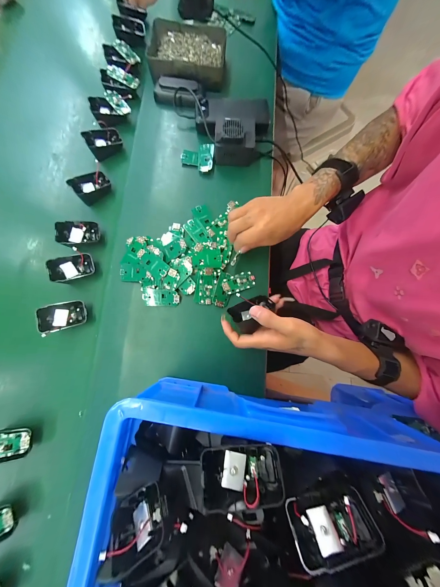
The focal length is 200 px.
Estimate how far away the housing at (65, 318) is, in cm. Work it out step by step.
Endpoints: (36, 323), (86, 308)
Physical span ≈ 8.8 cm
Span in the image = √((86 - 36)² + (323 - 308)²) = 52 px
Depth = focal length × physical span / span in the image = 200 × 8.8 / 52 = 33.8 cm
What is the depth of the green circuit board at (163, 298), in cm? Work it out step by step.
Endpoints: (141, 296), (180, 299)
Physical span ≈ 7.0 cm
Span in the image = √((180 - 141)² + (299 - 296)²) = 39 px
Depth = focal length × physical span / span in the image = 200 × 7.0 / 39 = 35.9 cm
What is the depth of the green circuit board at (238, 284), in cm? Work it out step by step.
Endpoints: (221, 284), (255, 281)
Physical span ≈ 6.4 cm
Span in the image = √((255 - 221)² + (284 - 281)²) = 34 px
Depth = focal length × physical span / span in the image = 200 × 6.4 / 34 = 37.6 cm
